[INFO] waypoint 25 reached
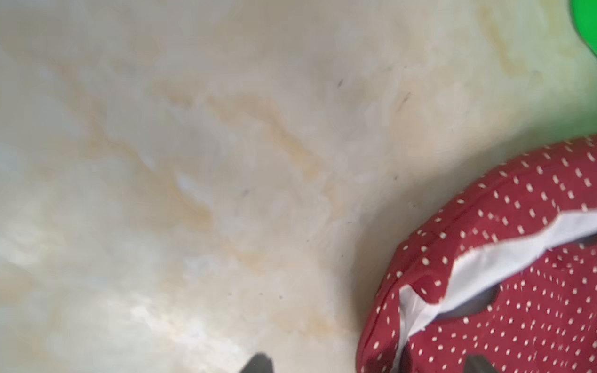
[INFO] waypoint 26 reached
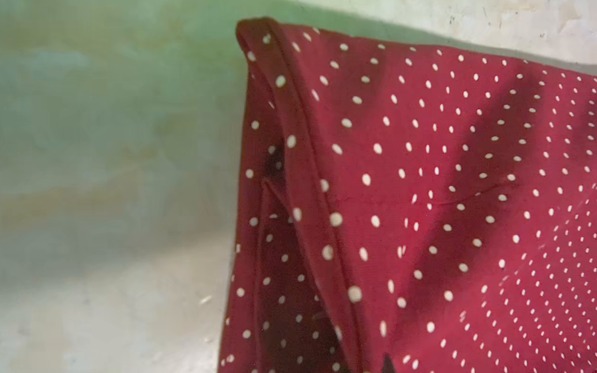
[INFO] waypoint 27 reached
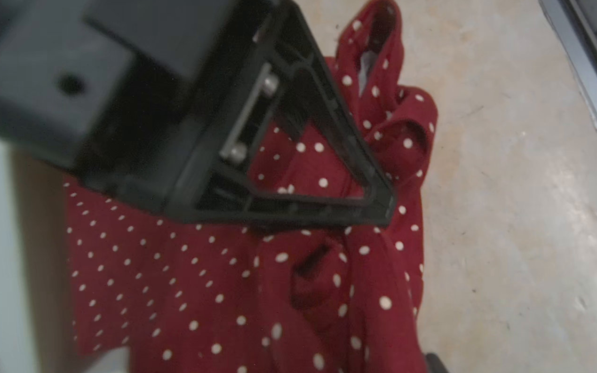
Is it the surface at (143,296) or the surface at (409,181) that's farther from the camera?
the surface at (143,296)
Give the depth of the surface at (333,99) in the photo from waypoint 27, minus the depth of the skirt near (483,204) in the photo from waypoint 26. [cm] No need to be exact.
-4 cm
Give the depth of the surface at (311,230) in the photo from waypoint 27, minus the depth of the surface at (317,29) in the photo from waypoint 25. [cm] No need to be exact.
-3 cm
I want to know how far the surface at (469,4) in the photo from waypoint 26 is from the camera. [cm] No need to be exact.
~15 cm
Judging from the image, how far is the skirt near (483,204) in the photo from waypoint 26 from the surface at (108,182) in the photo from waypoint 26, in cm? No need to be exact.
~16 cm
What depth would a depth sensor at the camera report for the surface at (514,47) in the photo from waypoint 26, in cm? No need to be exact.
~16 cm
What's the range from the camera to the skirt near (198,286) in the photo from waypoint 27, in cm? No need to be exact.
~14 cm
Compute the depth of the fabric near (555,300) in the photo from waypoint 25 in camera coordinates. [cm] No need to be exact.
~20 cm
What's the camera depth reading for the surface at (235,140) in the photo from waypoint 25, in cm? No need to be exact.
~14 cm
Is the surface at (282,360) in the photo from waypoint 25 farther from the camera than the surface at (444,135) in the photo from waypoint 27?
yep
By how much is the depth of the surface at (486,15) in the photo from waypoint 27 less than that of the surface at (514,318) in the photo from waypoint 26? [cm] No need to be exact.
3 cm
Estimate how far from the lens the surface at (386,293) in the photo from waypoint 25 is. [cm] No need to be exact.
~15 cm
